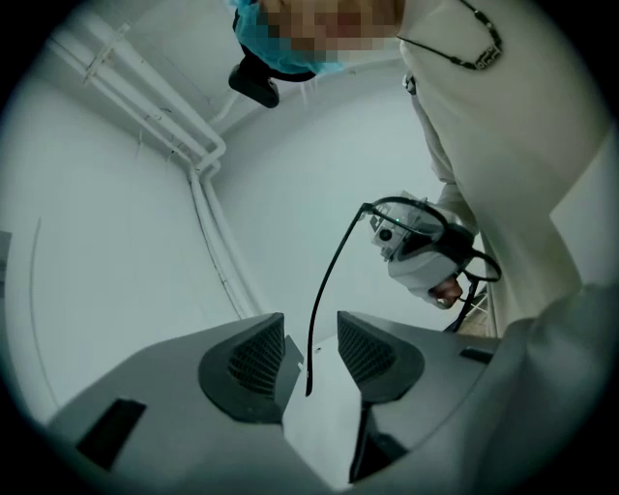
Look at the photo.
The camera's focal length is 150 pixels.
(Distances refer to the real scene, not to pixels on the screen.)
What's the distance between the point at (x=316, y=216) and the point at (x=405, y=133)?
137.3 centimeters
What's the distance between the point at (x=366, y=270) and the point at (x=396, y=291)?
29.3 centimeters
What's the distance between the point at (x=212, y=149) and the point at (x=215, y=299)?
158.0 centimeters
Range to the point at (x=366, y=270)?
107.2 centimeters
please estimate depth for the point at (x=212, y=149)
128.5 centimeters
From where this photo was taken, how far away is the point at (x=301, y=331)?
108.8 centimeters
